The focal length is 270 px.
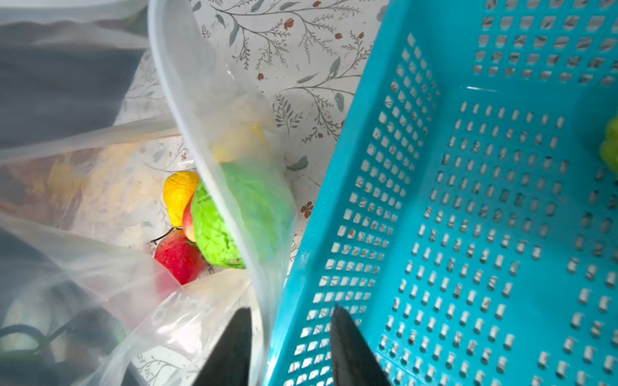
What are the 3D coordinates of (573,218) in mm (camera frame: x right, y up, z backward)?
(179, -15, -197)

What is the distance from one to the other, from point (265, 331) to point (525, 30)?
0.227 m

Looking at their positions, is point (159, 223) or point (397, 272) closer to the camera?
point (397, 272)

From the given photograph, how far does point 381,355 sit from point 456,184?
14.4 cm

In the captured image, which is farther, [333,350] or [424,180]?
[424,180]

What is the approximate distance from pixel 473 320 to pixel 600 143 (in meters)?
0.145

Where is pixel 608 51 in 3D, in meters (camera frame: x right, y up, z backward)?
(0.182, 0.082, -0.170)

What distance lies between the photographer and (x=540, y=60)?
0.626ft

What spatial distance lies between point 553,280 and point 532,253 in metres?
0.018

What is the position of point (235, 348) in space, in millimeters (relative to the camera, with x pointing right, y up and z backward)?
(-19, -38, -73)

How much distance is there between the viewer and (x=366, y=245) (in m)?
0.207

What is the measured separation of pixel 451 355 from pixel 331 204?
0.151 meters

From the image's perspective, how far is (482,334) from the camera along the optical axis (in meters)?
0.210

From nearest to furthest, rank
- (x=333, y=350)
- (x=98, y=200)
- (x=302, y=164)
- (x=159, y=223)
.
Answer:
1. (x=333, y=350)
2. (x=302, y=164)
3. (x=159, y=223)
4. (x=98, y=200)

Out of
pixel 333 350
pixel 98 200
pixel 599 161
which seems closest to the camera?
pixel 333 350

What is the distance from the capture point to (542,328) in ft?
0.646

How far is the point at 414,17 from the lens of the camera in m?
0.170

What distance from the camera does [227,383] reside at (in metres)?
0.064

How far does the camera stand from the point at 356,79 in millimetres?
286

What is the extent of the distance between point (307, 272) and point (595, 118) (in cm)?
22.7

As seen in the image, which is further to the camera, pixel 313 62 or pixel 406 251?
pixel 313 62

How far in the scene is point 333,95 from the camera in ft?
0.967

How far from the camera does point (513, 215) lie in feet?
0.696
